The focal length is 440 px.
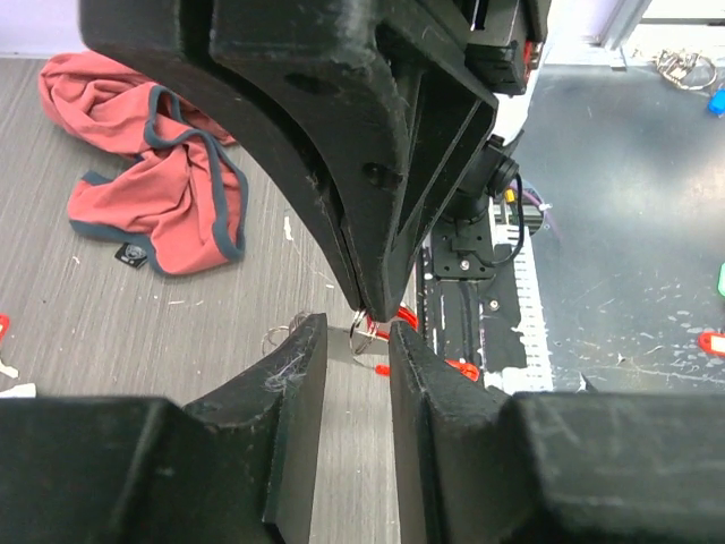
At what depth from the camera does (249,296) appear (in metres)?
0.491

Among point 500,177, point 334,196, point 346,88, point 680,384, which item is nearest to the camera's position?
point 346,88

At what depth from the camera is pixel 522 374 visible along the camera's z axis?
0.454 metres

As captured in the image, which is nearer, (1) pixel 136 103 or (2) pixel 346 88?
(2) pixel 346 88

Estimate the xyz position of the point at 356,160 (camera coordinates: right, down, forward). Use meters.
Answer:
(-0.001, -0.022, 0.088)

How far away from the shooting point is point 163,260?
1.597 ft

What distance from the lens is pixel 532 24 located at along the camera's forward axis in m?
0.103

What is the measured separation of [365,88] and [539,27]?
0.230ft

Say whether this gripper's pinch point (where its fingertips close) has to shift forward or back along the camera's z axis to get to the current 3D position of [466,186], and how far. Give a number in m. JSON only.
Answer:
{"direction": "forward", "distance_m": 0.281}

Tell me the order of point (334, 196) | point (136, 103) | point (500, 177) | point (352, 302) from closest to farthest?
point (334, 196) → point (352, 302) → point (500, 177) → point (136, 103)

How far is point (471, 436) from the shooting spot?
46 millimetres

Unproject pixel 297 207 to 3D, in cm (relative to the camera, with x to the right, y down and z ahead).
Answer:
(-1.7, -1.7, 11.7)

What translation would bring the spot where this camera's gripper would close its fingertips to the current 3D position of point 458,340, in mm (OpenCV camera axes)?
(103, 54, 320)

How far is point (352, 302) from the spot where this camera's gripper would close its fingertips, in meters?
0.008

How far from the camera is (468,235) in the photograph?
511 mm

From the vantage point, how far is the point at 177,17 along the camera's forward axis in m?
0.060

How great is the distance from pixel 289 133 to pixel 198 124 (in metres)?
0.535

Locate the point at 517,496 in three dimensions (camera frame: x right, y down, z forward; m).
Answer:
(0.013, 0.019, 0.037)

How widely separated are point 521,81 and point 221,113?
2.91 inches

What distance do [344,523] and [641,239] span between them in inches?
17.85

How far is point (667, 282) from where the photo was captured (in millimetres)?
497

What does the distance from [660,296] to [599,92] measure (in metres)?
0.311

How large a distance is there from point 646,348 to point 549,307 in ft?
0.346

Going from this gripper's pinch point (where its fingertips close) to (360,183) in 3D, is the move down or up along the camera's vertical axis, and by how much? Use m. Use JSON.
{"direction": "up", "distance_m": 0.036}

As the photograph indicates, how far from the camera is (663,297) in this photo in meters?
0.489

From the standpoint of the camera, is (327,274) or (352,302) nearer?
(352,302)

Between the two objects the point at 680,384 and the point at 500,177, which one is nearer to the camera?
the point at 500,177
